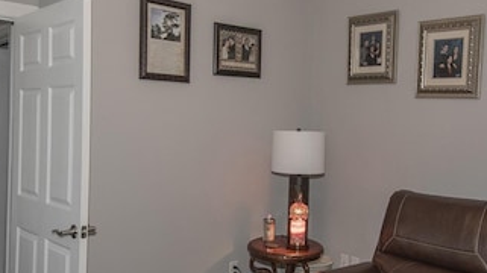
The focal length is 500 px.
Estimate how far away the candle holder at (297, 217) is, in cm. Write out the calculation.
Edge pixels: (299, 191), (297, 250)
Physical size ≈ 38.9 cm
Apparent size = √((299 - 297)² + (250 - 191)²) = 59 px
Distance = focal length · physical size / apparent size = 500 · 38.9 / 59 = 329.7 cm
